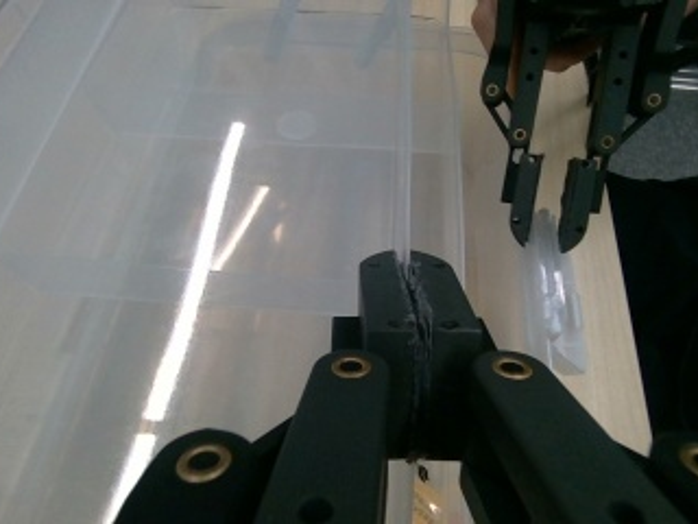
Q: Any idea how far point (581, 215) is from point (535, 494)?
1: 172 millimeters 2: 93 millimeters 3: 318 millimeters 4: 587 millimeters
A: 1
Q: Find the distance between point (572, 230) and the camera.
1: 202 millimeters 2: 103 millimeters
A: 1
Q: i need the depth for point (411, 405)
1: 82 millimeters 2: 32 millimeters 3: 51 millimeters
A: 1
